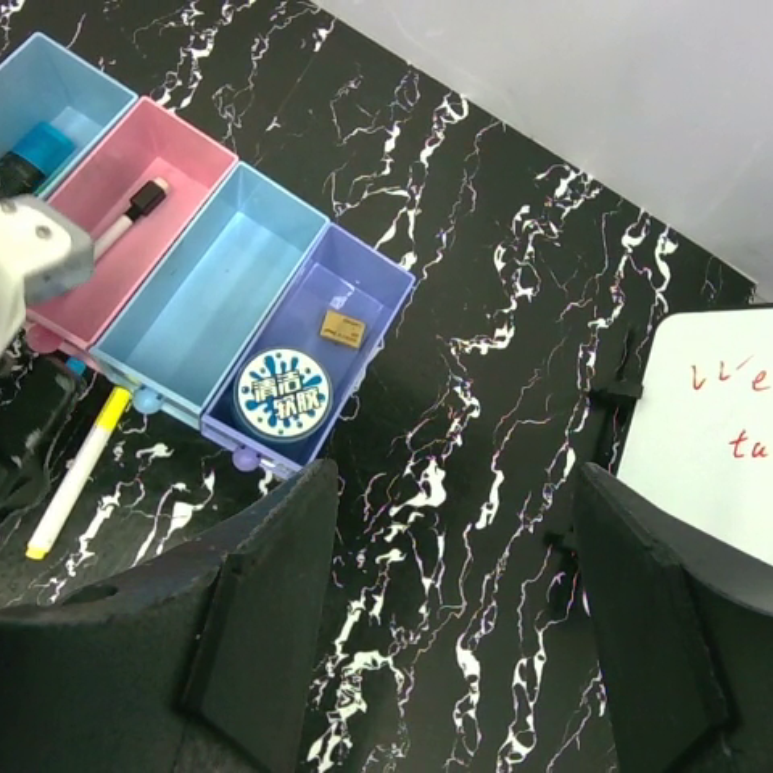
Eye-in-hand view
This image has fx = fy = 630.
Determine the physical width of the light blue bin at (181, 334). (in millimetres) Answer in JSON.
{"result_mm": 87}
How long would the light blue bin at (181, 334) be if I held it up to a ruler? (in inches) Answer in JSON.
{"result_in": 7.1}
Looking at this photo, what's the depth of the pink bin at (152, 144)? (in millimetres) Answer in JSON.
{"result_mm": 467}
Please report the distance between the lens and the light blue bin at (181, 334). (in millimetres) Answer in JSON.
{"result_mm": 466}
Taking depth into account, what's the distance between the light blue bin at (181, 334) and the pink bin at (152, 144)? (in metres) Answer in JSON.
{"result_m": 0.144}
